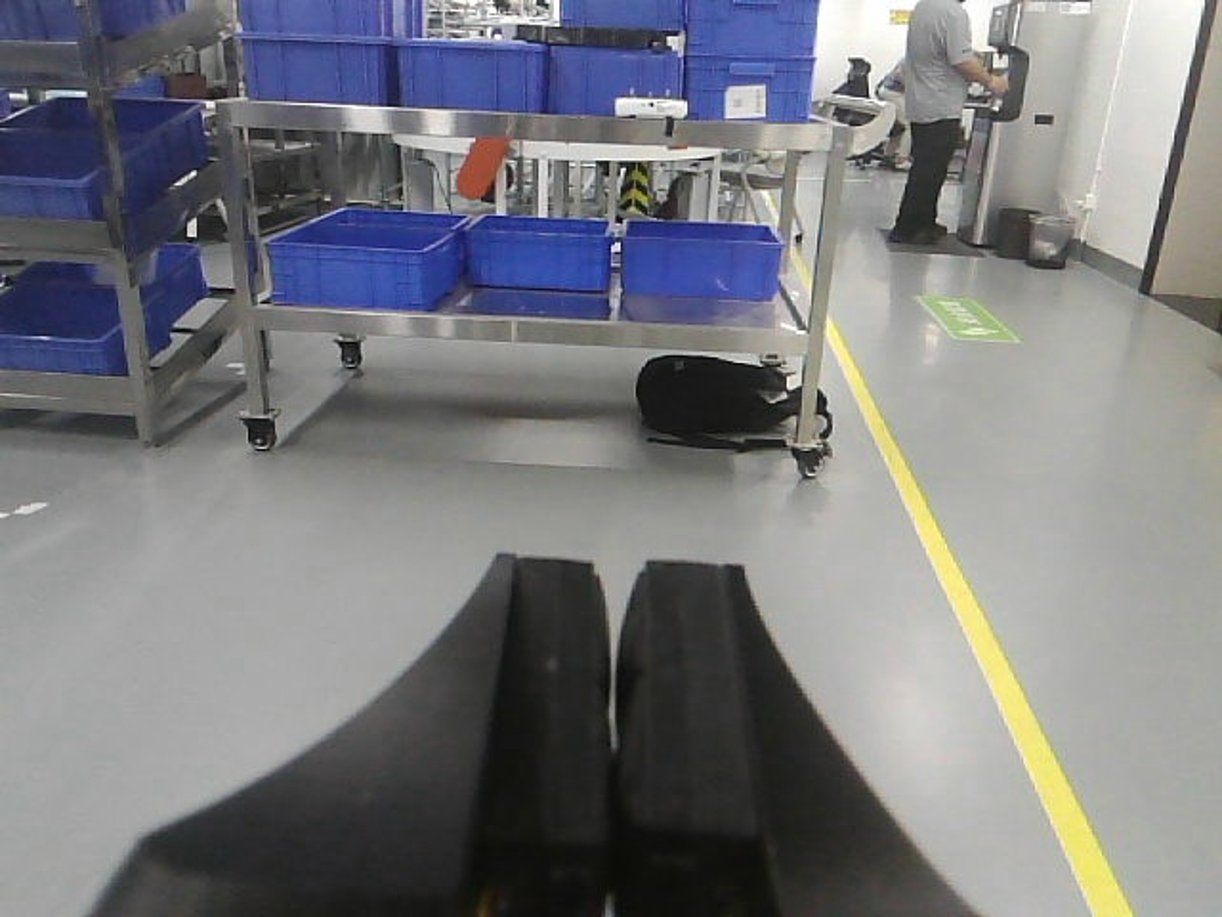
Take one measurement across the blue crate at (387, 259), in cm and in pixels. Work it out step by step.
Actual span ≈ 49.0 cm
Edges: (269, 253), (462, 264)
Apparent span = √((462 − 269)² + (264 − 253)²) = 193 px
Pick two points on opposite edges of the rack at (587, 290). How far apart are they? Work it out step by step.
Actual span ≈ 142.0 cm
Edges: (235, 277), (826, 299)
Apparent span = √((826 − 235)² + (299 − 277)²) = 591 px
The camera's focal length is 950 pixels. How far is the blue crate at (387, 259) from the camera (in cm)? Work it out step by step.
Distance from the camera = focal length × actual span ÷ apparent span = 950 × 49.0 ÷ 193 = 241.2 cm
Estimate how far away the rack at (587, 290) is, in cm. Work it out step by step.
Distance from the camera = focal length × actual span ÷ apparent span = 950 × 142.0 ÷ 591 = 228.3 cm
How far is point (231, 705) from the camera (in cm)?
150.5
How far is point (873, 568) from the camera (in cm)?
199.5
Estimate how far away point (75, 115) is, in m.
2.69
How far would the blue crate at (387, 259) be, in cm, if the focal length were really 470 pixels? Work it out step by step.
Distance from the camera = focal length × actual span ÷ apparent span = 470 × 49.0 ÷ 193 = 119.3 cm
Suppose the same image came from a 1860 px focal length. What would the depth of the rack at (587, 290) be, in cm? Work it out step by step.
Distance from the camera = focal length × actual span ÷ apparent span = 1860 × 142.0 ÷ 591 = 446.9 cm
